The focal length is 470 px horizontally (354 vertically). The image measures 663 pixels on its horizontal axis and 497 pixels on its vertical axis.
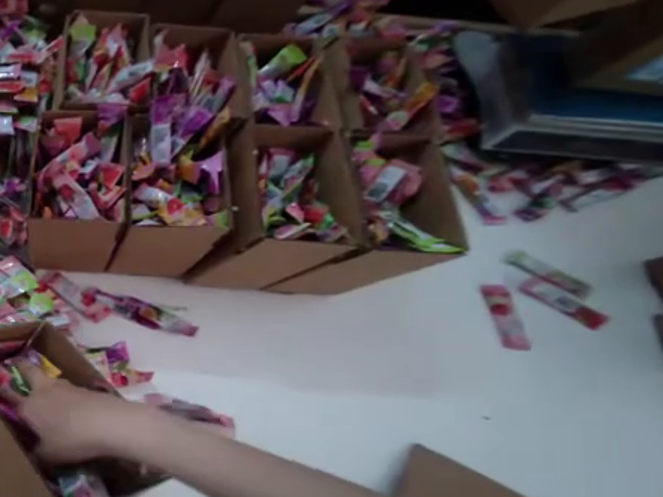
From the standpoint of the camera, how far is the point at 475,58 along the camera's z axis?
1.113 meters

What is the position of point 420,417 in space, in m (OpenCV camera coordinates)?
(0.111, 0.289, 0.791)

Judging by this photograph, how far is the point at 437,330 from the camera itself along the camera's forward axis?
0.883 m

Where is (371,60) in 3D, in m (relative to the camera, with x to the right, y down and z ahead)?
(0.039, -0.321, 0.816)

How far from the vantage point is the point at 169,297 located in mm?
680

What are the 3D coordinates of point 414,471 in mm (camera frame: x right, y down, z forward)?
(103, 365, 746)

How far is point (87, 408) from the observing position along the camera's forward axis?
0.274 meters

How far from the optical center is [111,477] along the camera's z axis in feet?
0.952

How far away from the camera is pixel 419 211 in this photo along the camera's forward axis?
29.25 inches

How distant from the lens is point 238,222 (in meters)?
0.579

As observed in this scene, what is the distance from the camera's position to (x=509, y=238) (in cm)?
103.4

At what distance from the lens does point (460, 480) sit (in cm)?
77.8
